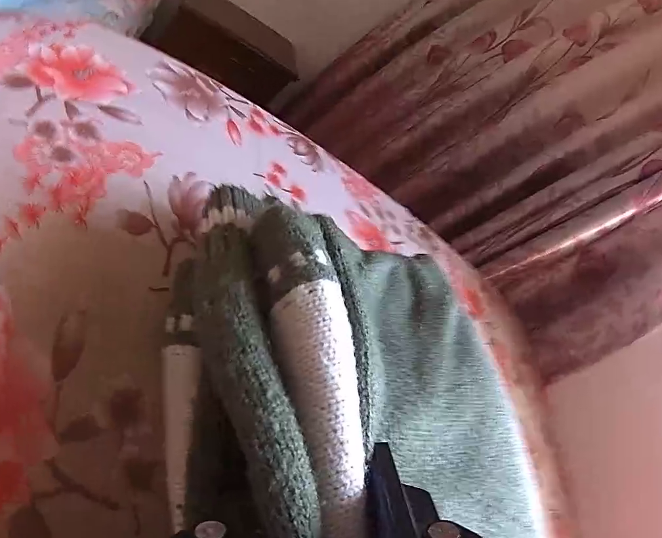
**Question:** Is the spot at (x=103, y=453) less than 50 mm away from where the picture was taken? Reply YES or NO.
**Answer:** NO

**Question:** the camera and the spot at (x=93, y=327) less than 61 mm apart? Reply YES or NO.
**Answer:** NO

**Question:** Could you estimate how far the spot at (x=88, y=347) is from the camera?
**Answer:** 130 mm

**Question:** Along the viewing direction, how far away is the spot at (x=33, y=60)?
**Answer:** 177 mm

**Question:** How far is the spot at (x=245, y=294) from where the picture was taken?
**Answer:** 112 mm

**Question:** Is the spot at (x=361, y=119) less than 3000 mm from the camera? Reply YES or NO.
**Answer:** YES

